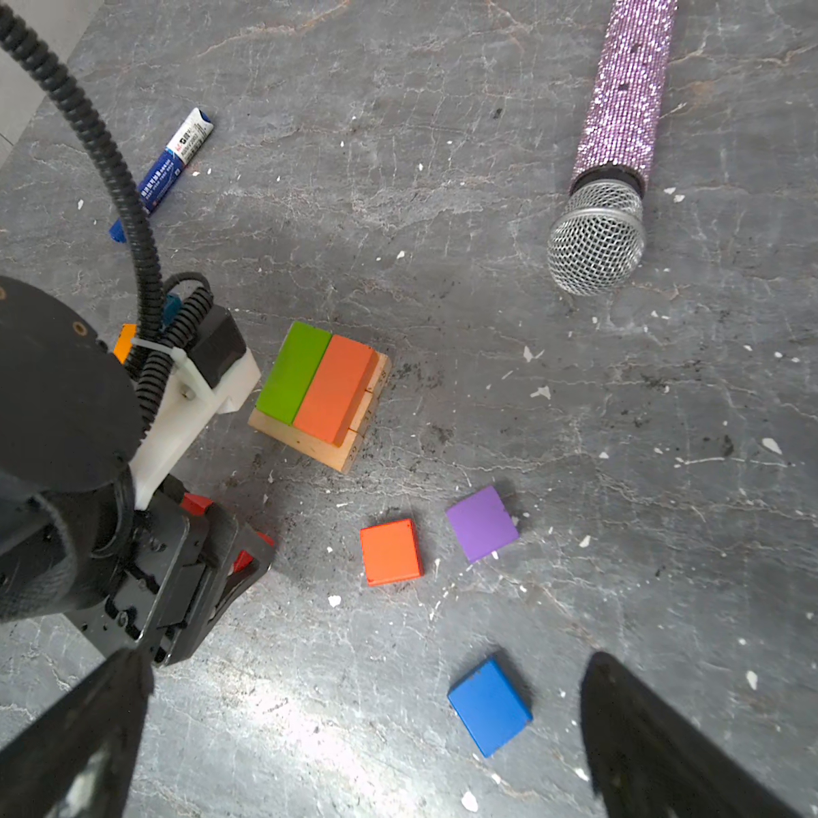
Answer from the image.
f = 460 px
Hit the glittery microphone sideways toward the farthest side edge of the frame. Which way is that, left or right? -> left
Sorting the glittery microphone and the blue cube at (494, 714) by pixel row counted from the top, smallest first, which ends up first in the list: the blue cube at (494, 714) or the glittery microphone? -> the glittery microphone
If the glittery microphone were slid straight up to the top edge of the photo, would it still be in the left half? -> no
